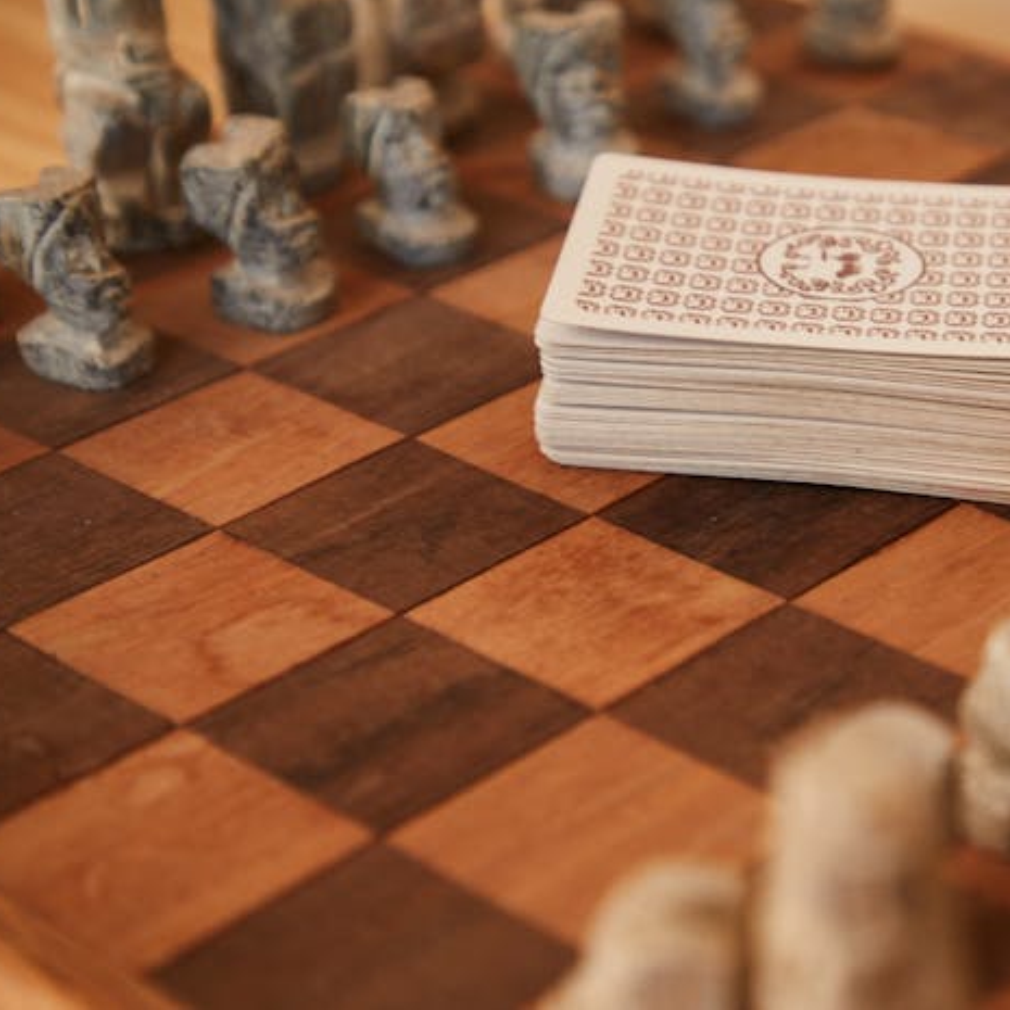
Checking: how far is the deck of playing cards from my camera right now?
A. 34.8 cm
B. 54.6 cm
B

Range to the top playing card?
A. 29.2 cm
B. 56.9 cm
B

What distance separates the chess piece base at pixel (85, 352) from the camera?
A. 32.9 cm
B. 58.4 cm
C. 18.5 cm
D. 103.8 cm
B

Which one is closer up, the spot at (587, 654) or the spot at (524, 255)?
A. the spot at (587, 654)
B. the spot at (524, 255)
A

How far away does the gray stone chess piece at pixel (70, 283) sit from the point where this was shot?
A. 95.6 cm
B. 57.8 cm
B

What is the distance between the camera and the spot at (746, 98)?
A. 129.3 cm
B. 67.8 cm
B

I'd like the distance from the camera to the spot at (311, 550).
A. 28.1 cm
B. 54.3 cm
B

